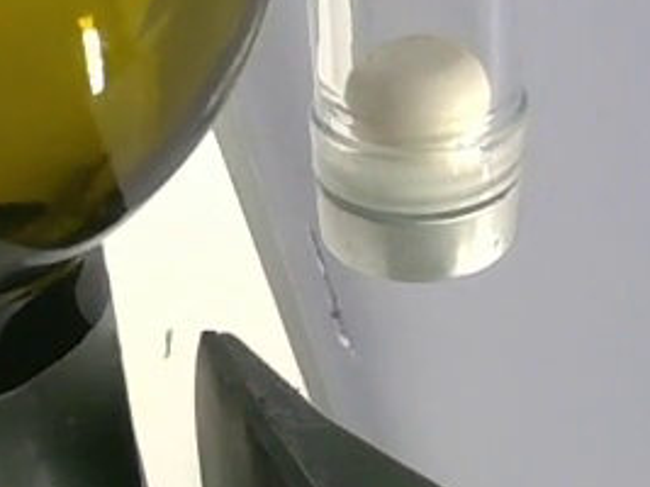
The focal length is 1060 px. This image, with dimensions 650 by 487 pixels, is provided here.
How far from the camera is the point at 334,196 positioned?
176 mm

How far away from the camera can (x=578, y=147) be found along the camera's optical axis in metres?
0.402

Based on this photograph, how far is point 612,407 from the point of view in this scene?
1.709ft

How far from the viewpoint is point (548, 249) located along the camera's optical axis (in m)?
0.454

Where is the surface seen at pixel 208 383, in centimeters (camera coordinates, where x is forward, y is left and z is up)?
(13.4, 1.5, -1.8)

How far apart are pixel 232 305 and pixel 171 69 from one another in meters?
0.403

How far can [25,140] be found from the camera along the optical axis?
6.8 centimetres

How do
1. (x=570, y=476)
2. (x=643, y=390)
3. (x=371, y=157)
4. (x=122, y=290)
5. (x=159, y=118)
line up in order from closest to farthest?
(x=159, y=118) < (x=371, y=157) < (x=122, y=290) < (x=643, y=390) < (x=570, y=476)

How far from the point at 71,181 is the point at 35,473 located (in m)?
0.048

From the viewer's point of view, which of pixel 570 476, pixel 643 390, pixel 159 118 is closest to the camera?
pixel 159 118

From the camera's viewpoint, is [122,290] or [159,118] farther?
[122,290]

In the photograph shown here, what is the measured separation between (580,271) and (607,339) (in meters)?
0.045

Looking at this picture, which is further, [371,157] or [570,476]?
[570,476]

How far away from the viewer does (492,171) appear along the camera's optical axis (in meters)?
0.173

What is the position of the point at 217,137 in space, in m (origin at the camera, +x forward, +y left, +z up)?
(0.436, 0.045, 0.044)

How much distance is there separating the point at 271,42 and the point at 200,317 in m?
0.118

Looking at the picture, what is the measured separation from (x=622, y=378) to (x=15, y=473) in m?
0.423

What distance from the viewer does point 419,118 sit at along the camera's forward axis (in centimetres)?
16.6

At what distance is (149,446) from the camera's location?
1.407 ft

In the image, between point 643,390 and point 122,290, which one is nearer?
point 122,290

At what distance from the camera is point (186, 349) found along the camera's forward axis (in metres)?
0.441

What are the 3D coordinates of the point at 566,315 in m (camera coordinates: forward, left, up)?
(0.481, -0.098, -0.030)

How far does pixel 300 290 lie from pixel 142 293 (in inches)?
5.76
